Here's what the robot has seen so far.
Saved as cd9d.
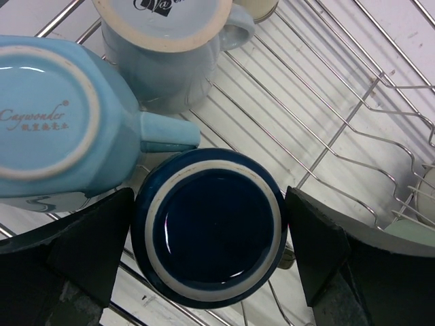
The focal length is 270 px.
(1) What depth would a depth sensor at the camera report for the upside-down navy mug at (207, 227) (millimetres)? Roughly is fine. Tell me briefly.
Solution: Around 128 mm.
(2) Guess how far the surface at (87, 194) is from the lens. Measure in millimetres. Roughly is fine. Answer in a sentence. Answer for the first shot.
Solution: The camera is 108 mm from the surface at (87, 194).
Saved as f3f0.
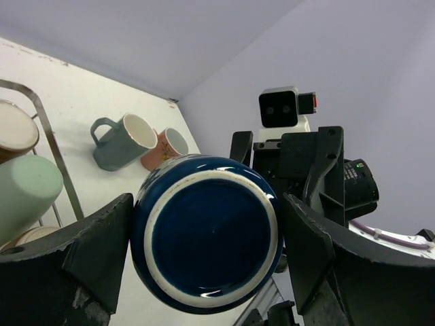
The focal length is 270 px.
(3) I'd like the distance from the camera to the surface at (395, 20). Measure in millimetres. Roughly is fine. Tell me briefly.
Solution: Around 754 mm.
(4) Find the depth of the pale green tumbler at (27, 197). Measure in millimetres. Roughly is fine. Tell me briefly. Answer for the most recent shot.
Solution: Approximately 256 mm.
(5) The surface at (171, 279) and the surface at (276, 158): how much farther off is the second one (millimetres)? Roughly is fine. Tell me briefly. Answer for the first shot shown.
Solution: Approximately 139 mm.
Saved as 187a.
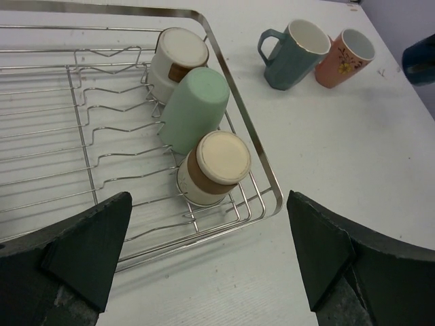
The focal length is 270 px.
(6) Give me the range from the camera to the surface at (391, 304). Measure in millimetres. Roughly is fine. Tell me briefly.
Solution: Close to 62 mm.
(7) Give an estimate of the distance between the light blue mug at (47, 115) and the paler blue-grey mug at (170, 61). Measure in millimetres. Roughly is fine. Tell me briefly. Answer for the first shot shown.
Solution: Approximately 64 mm.
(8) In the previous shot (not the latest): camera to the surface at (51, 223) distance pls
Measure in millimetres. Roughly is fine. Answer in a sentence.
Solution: I'd say 390 mm.
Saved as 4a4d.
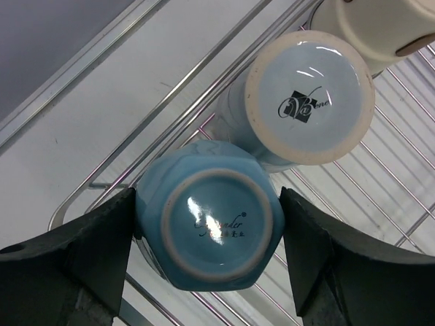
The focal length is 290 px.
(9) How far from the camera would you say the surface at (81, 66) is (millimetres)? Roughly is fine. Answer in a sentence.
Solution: I'd say 250 mm.
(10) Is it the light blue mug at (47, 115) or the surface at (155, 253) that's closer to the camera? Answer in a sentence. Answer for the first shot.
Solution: That would be the light blue mug at (47, 115).
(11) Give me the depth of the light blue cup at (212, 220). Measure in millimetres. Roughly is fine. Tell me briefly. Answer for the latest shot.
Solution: 118 mm, roughly.
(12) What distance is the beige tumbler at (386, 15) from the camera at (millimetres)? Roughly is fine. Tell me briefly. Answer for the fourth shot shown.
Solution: Around 159 mm.
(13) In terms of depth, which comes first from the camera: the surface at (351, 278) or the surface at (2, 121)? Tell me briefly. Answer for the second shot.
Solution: Looks like the surface at (351, 278).
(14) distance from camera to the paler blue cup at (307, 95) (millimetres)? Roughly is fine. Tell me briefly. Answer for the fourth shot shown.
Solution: About 140 mm from the camera.
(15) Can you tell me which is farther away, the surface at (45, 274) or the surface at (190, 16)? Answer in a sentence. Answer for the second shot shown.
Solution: The surface at (190, 16), it's more distant.
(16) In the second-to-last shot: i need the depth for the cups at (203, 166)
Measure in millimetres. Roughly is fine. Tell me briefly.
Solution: Maybe 281 mm.
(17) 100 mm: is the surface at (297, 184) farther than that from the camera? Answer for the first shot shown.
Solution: Yes
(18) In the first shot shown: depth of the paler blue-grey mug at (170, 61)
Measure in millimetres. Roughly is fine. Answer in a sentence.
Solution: I'd say 132 mm.
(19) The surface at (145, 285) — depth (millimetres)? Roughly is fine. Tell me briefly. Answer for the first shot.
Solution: Estimated at 228 mm.
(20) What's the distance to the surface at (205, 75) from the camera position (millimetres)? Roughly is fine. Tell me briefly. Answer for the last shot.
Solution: 250 mm from the camera.
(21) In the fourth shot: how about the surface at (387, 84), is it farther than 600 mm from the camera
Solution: No
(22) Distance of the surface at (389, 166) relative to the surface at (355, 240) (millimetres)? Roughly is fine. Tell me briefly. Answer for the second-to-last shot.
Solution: roughly 562 mm
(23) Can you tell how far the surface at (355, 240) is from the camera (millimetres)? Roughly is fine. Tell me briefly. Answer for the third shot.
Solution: About 77 mm.
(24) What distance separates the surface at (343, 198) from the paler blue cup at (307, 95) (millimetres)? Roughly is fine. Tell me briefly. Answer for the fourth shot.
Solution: Straight line: 160 mm.
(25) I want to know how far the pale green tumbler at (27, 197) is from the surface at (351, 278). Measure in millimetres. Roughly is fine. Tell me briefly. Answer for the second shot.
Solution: Around 291 mm, point to point.
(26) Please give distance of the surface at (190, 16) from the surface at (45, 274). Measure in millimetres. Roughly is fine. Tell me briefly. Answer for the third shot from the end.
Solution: About 767 mm, straight-line.
